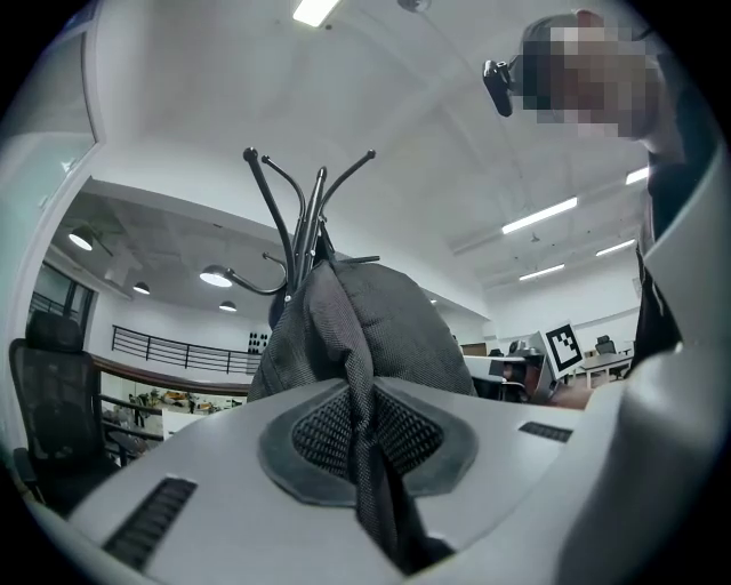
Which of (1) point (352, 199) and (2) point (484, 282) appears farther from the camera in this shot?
(2) point (484, 282)

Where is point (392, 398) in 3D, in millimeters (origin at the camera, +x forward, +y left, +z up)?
(79, -15, -54)

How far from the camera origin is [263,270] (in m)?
3.773

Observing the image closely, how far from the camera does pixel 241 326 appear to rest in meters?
5.459

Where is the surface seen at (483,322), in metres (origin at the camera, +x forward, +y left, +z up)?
(4.722, -3.800, -0.972)

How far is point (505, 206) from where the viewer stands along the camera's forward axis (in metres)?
2.364

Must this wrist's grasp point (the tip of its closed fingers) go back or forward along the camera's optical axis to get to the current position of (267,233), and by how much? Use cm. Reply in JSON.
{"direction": "forward", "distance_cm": 119.7}

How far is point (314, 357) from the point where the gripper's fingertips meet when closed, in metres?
0.041

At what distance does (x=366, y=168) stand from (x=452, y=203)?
1533 millimetres

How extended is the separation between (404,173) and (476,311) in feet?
11.796

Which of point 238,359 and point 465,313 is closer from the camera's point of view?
point 465,313

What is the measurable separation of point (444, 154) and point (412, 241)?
135.0cm

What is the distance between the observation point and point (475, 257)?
11.602 feet

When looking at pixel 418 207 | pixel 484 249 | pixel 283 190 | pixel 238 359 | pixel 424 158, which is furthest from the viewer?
pixel 238 359

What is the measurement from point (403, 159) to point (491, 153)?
1.272 m

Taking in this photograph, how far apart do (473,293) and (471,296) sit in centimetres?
24.8

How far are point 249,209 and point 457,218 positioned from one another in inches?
123.61

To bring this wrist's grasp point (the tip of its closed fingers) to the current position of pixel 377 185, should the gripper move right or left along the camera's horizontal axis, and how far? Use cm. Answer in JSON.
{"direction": "right", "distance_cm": 21.6}

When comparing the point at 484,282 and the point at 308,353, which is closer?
the point at 308,353

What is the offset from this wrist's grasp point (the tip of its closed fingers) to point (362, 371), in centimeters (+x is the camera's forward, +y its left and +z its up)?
(-1.3, 0.8, 0.6)

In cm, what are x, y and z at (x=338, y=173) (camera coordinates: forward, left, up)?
(189.5, 29.4, 148.1)

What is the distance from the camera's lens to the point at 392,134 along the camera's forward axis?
168.0cm

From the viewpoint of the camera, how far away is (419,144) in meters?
1.770

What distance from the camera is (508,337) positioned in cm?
420.8

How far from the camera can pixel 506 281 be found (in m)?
4.326

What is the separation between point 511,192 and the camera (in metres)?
2.116

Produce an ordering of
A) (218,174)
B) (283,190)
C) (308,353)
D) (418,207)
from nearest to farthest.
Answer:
(308,353), (218,174), (283,190), (418,207)
